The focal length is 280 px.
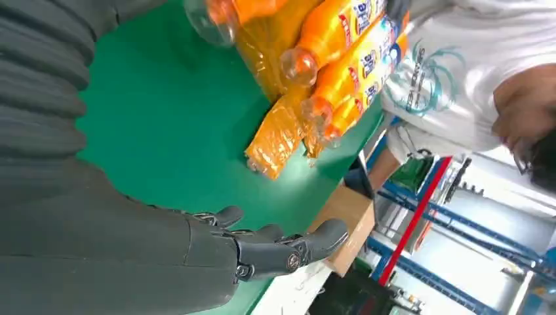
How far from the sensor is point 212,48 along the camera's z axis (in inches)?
13.62

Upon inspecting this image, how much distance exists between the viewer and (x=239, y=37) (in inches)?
14.39

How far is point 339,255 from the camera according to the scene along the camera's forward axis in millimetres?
770

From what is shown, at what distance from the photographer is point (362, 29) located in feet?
1.461

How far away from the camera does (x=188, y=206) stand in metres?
0.420
